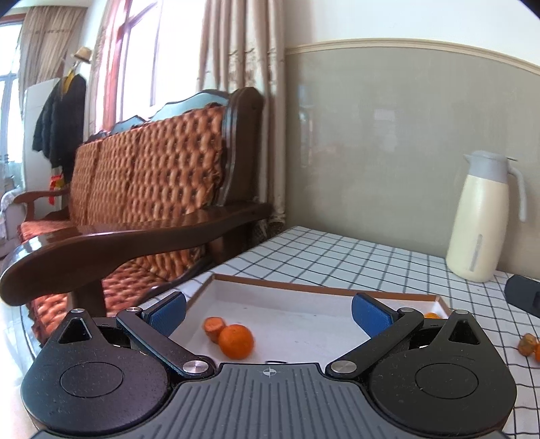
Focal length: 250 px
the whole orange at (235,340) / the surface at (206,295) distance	93mm
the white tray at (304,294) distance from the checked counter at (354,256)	252mm
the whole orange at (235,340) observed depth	248mm
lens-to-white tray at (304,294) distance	330mm
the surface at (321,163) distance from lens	685mm
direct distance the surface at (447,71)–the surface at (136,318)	745mm
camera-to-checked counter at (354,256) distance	537mm
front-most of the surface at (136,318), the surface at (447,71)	the surface at (136,318)
